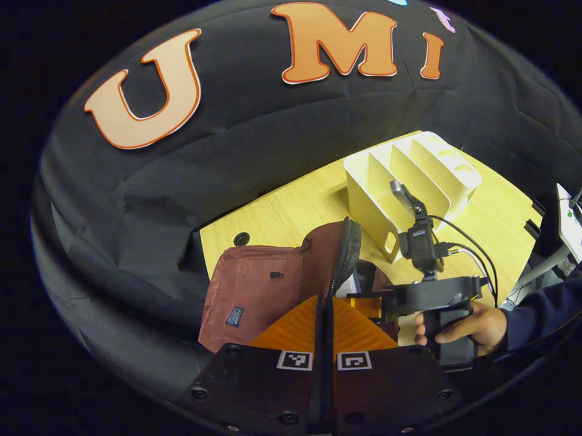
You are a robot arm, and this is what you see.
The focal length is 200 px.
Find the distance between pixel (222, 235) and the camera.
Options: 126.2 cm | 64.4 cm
64.4 cm
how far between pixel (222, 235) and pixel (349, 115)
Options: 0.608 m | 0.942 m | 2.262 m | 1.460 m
0.608 m
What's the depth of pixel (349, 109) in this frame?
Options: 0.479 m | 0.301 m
0.479 m
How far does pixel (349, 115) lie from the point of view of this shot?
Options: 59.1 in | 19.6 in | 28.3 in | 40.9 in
19.6 in
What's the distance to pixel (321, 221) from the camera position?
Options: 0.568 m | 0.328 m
0.568 m
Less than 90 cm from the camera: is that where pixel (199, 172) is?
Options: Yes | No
Yes
